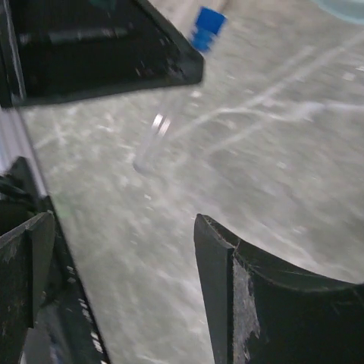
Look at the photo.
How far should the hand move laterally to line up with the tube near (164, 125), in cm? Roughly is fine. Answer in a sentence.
Measured left/right from the fingertips, the tube near (164, 125) sits 3 cm right.
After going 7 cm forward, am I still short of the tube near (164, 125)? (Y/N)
Y
